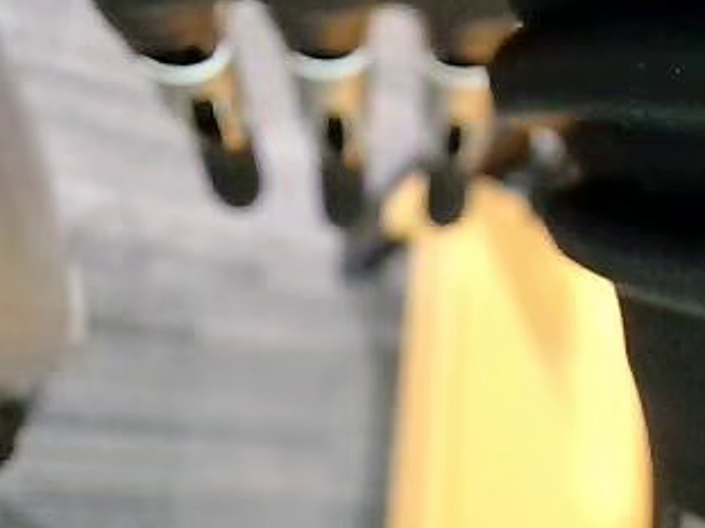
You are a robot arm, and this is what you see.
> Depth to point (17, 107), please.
6.4 in.
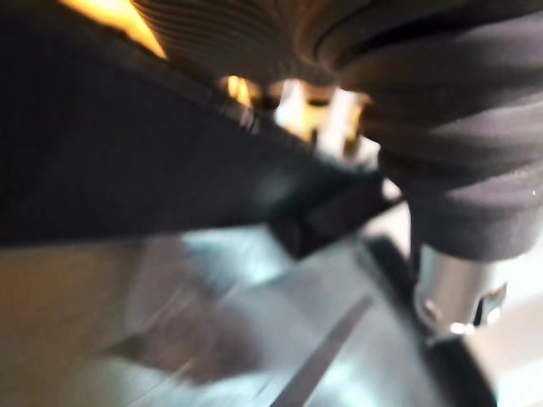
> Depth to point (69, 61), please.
2.1 in.
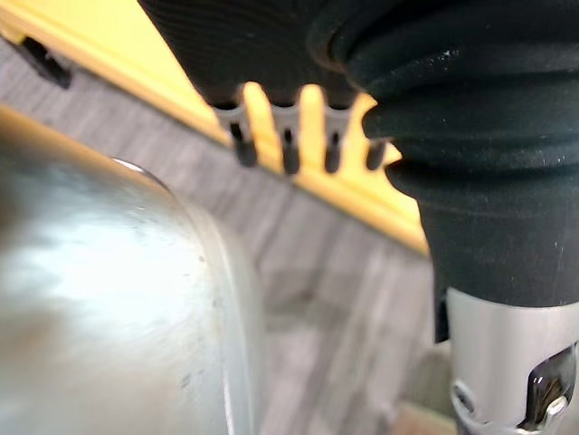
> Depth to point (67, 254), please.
3.6 in.
